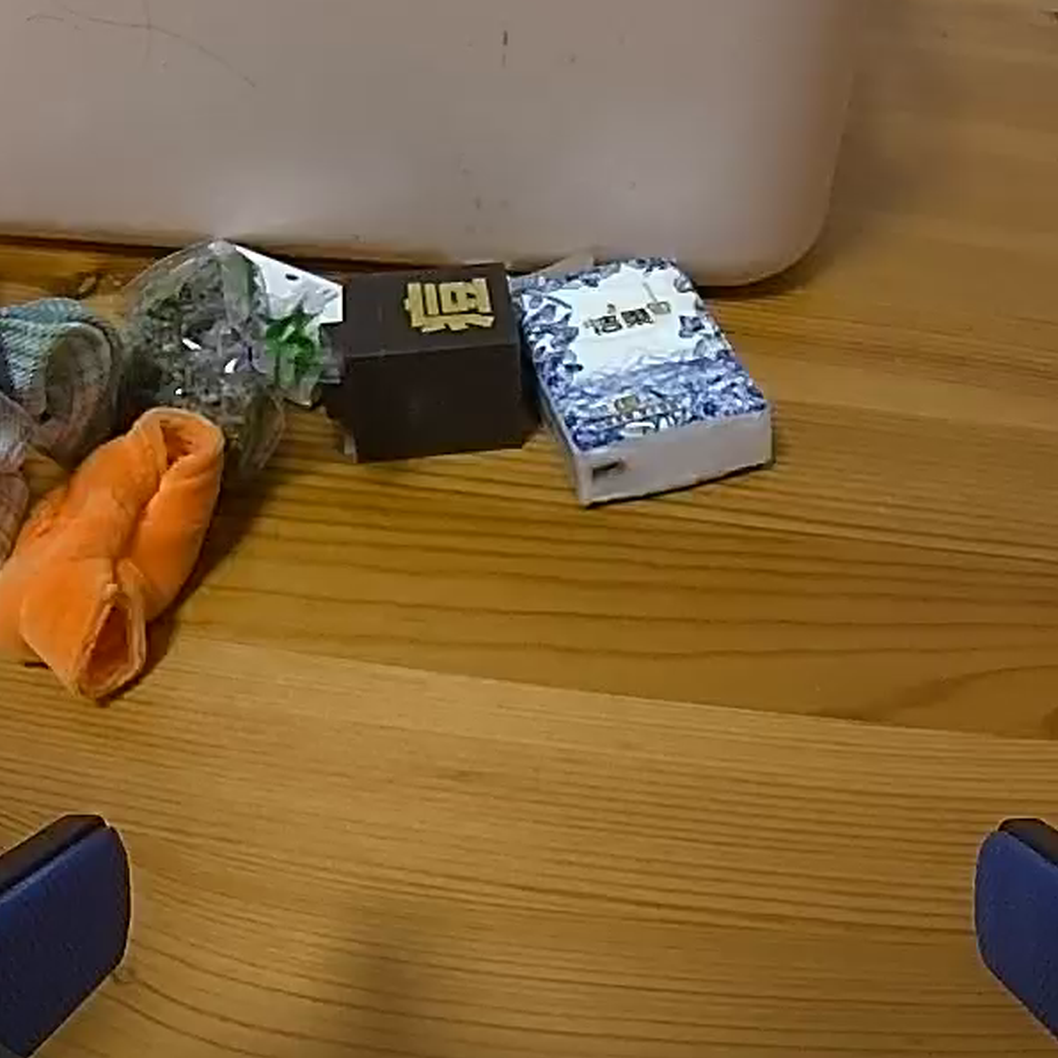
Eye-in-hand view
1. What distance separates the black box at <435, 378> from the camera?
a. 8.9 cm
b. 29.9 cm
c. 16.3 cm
b. 29.9 cm
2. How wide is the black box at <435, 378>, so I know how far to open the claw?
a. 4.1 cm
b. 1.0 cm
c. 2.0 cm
a. 4.1 cm
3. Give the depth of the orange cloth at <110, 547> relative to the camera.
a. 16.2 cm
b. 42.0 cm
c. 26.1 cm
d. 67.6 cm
c. 26.1 cm
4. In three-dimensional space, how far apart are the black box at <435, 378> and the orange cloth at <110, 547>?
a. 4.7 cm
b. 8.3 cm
b. 8.3 cm
